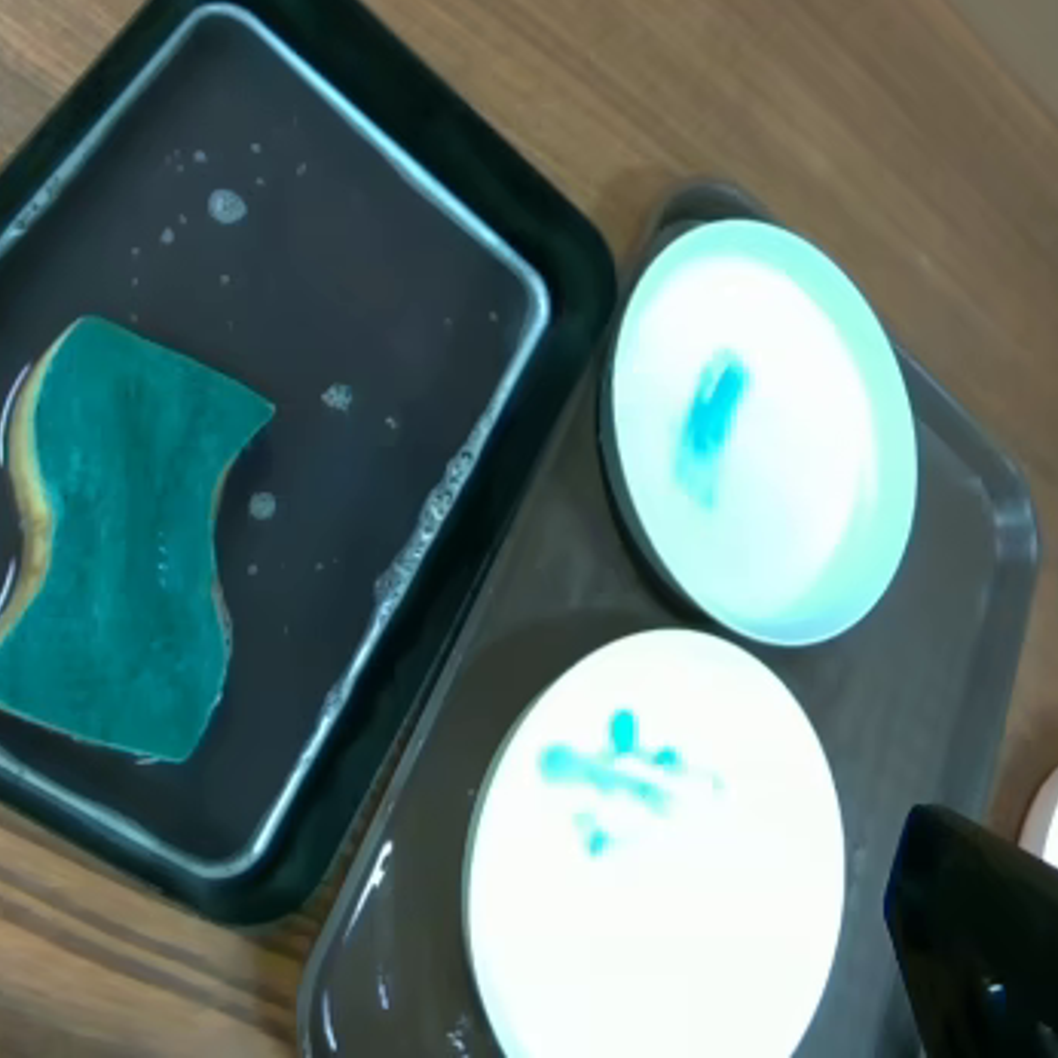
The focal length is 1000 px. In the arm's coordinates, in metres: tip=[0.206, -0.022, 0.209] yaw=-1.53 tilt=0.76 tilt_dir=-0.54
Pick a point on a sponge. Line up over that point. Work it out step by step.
Sponge: pixel (99, 658)
Going straight down, the gripper lands at: (54, 731)
Gap right in the image ≈ 0.011 m
Gap up in the image ≈ 0.020 m
Image right, in the arm's axes = (cos(yaw), sin(yaw)) = (cos(-1.53), sin(-1.53)) = (0.041, -0.999)
Image up, in the arm's axes = (-sin(yaw), cos(yaw)) = (0.999, 0.041)
Move = gap right × image right + gap up × image up = 0.011 × (0.041, -0.999) + 0.020 × (0.999, 0.041) = (0.020, -0.010) m
New position = tip + move = (0.206, -0.022) + (0.020, -0.010) = (0.226, -0.032) m
Distance to move = √(0.020² + (-0.010)²) = 0.022 m
Lined up before moving (within 0.02 m)? 0.022 ≥ 0.02, so no
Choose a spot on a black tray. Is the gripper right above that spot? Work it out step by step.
Black tray: pixel (405, 273)
Going straight down, the gripper lands at: (54, 731)
Gap right in the image ≈ 0.117 m
Gap up in the image ≈ 0.159 m
Image right, in the arm's axes = (cos(yaw), sin(yaw)) = (cos(-1.53), sin(-1.53)) = (0.041, -0.999)
Image up, in the arm's axes = (-sin(yaw), cos(yaw)) = (0.999, 0.041)
Move = gap right × image right + gap up × image up = 0.117 × (0.041, -0.999) + 0.159 × (0.999, 0.041) = (0.164, -0.110) m
New position = tip + move = (0.206, -0.022) + (0.164, -0.110) = (0.370, -0.132) m
Distance to move = √(0.164² + (-0.110)²) = 0.197 m
Lined up (within 0.02 m)? 0.197 ≥ 0.02, so no
